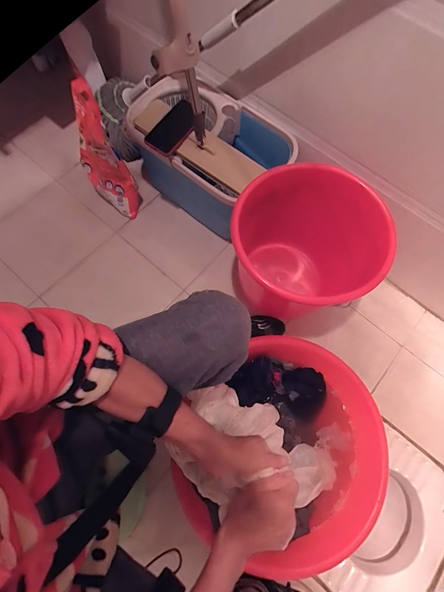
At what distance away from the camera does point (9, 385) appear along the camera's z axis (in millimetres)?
247

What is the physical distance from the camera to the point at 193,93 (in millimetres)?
769

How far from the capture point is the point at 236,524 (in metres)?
0.371

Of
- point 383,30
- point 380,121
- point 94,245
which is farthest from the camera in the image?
point 94,245

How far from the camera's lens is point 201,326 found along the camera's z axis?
0.375 m

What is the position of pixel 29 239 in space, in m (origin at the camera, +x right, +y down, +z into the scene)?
(-0.690, -0.202, 1.069)

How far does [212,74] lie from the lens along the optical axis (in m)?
0.791

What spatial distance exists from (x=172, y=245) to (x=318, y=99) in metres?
0.589

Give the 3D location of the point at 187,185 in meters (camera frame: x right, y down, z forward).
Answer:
(-0.137, -0.440, 1.187)

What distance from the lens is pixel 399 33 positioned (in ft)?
1.703

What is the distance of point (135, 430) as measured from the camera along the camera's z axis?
37.2 cm

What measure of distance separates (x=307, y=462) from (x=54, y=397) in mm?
644

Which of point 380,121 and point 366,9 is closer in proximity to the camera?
point 366,9

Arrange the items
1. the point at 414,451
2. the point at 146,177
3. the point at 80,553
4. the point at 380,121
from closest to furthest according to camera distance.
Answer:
1. the point at 80,553
2. the point at 380,121
3. the point at 414,451
4. the point at 146,177

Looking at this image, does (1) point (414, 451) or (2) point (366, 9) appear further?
(1) point (414, 451)

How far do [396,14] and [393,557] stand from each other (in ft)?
3.986

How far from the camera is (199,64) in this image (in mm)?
718

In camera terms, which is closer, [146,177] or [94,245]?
[94,245]

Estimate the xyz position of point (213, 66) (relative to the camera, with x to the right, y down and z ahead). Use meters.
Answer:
(-0.022, -0.586, 0.761)

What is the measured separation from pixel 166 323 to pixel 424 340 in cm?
88.2

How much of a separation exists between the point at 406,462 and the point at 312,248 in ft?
2.143

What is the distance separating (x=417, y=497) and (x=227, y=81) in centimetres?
125.6

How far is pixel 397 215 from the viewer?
783 mm
